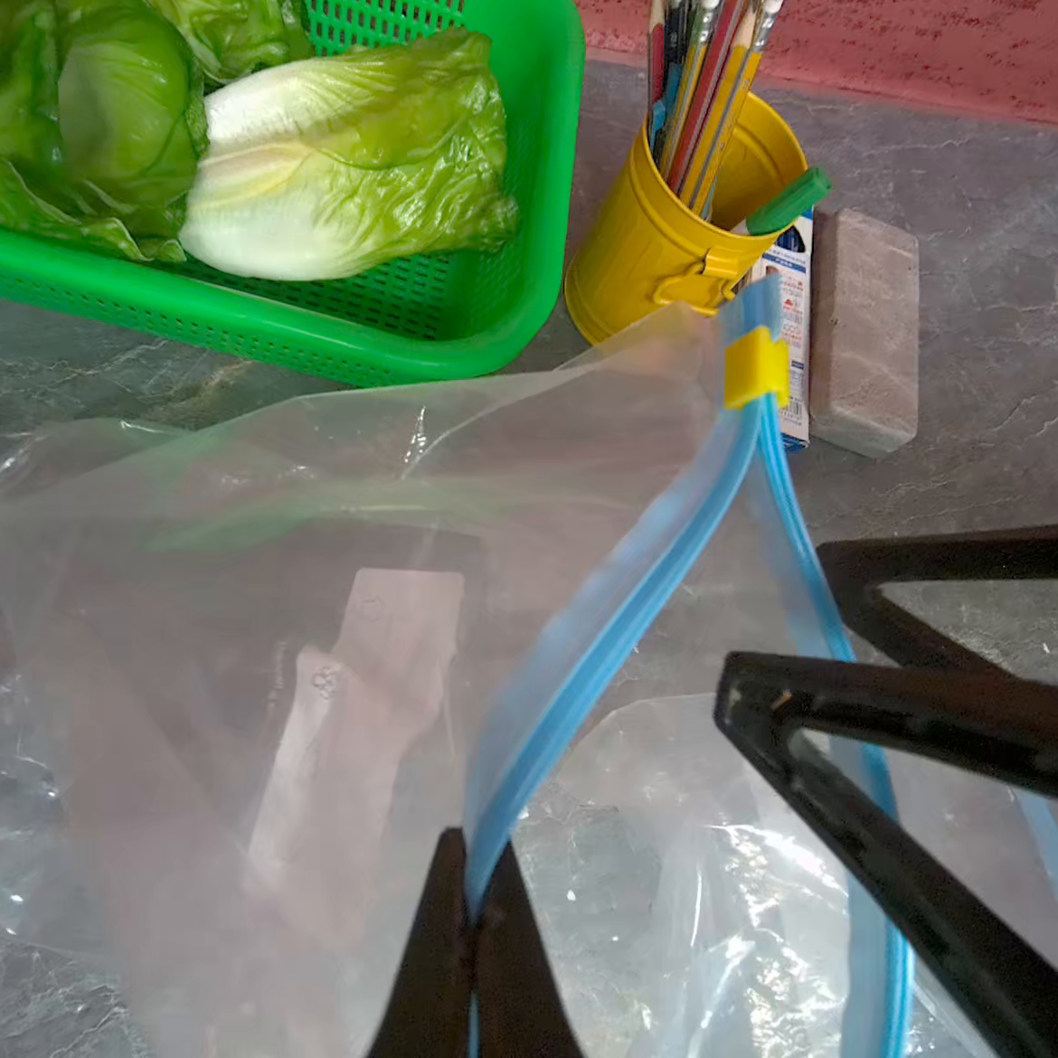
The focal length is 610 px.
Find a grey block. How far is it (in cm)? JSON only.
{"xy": [865, 331], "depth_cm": 40.2}
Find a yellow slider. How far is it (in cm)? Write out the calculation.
Position in the image: (754, 369)
Edges: (757, 328), (757, 399)
Span in the image = 399 - 328 = 71 px
Actual span ≈ 1.2 cm
Distance = focal length × actual span / span in the image = 610 × 1.2 / 71 = 10.3 cm
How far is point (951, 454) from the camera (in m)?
0.43
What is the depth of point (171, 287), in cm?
24.3
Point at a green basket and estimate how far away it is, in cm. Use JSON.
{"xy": [176, 308], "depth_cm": 24.5}
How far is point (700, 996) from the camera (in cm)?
30.0
